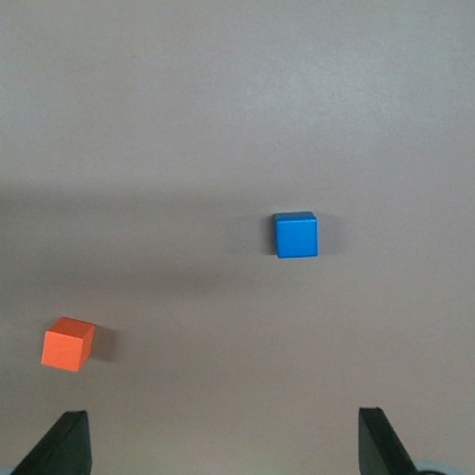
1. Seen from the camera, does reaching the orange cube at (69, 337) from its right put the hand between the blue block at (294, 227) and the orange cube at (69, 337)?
Yes.
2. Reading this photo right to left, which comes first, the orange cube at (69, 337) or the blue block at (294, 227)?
The blue block.
